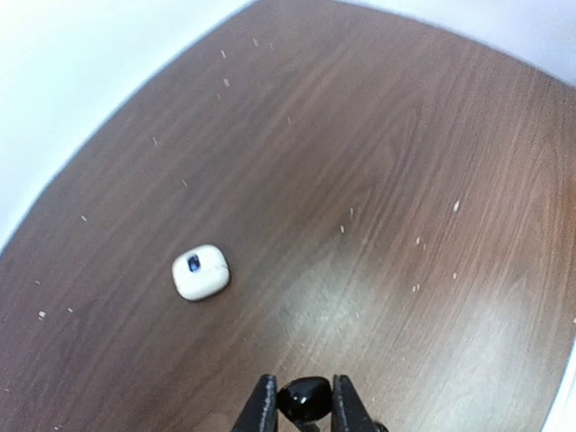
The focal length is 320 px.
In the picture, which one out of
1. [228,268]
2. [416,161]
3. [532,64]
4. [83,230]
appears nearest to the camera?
[228,268]

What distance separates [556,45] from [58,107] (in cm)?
84.0

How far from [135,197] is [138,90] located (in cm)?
23.9

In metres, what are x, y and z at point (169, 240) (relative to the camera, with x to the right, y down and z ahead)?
(-0.130, 0.027, 0.334)

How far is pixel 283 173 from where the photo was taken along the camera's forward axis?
35.4 centimetres

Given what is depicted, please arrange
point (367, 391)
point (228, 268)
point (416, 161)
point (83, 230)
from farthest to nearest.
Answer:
point (83, 230), point (416, 161), point (228, 268), point (367, 391)

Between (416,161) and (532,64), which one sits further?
(532,64)

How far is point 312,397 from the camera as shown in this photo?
0.08 metres

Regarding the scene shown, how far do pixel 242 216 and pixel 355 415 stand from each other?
279 millimetres

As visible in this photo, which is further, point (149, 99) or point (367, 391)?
point (149, 99)

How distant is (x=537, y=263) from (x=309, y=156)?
0.28 meters

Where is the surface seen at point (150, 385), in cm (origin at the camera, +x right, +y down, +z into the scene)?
(-13.5, 16.3, 26.3)

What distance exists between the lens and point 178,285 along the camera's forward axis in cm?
28.7

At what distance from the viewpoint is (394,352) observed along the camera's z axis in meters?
0.25

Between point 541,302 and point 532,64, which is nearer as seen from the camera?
point 541,302

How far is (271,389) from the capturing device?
82mm

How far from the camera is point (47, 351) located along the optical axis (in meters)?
0.29

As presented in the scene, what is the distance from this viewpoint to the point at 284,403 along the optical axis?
7.5 centimetres

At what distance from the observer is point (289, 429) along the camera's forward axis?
0.06m

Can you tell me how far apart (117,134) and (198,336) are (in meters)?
0.34

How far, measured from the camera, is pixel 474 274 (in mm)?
269

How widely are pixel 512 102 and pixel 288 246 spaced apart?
38.1 cm

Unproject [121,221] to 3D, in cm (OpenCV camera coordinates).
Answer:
(-20.4, 0.6, 35.7)
